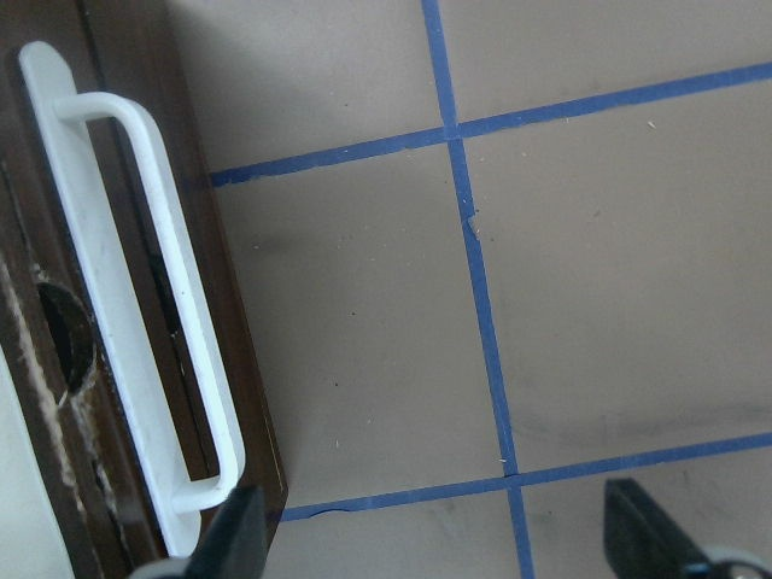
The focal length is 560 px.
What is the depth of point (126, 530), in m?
0.202
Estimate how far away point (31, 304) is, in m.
0.174
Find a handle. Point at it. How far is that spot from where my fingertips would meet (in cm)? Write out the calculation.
Where the fingertips would meet: at (430, 493), depth ≈ 16.0 cm
Handle: at (63, 111), depth ≈ 19.7 cm
Ahead = object depth − fingertip depth = 19.7 − 16.0 = 3.7 cm
Right of the fingertips ≈ -12.7 cm
Down from the fingertips ≈ -12.1 cm
Distance = √(ahead² + right² + down²) = √(3.7² + (-12.7)² + (-12.1)²) = 17.9 cm
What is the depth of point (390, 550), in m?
0.408
